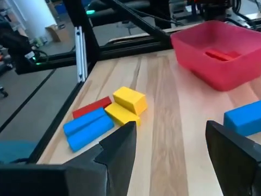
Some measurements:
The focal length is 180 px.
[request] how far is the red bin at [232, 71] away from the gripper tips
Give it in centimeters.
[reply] Roughly 22.8 cm.
